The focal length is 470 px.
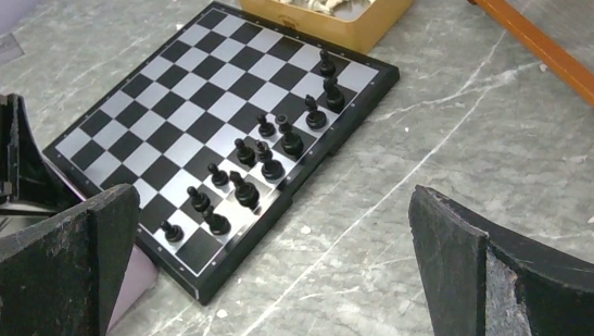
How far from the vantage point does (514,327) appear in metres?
0.083

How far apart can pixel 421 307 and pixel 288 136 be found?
0.598 ft

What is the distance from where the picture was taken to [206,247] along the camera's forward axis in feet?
1.296

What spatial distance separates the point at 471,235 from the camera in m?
0.101

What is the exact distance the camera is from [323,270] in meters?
0.377

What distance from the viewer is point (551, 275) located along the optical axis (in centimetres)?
7.7

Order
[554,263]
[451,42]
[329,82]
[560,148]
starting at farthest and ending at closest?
[451,42], [329,82], [560,148], [554,263]

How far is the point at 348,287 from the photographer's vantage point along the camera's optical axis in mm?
364

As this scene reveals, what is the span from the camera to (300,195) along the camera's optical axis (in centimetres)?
42.1

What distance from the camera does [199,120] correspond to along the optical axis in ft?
1.581

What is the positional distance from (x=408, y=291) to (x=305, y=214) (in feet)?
0.351

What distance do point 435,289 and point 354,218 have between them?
27.1cm

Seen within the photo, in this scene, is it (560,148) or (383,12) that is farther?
(383,12)

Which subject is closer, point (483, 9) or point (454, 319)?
point (454, 319)

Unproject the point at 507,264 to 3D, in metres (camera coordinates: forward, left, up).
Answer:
(0.085, -0.038, -0.017)

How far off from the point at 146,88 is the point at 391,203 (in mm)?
312

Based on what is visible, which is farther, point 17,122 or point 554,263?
point 17,122

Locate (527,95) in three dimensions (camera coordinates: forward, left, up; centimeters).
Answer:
(42.0, -20.6, 6.5)

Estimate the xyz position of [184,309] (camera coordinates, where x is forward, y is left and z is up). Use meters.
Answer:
(0.388, 0.092, -0.114)

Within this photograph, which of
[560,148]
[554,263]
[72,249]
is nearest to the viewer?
[554,263]

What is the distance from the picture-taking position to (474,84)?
0.442 metres

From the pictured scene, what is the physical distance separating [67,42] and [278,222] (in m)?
0.464

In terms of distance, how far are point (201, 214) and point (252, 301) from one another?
0.292 ft
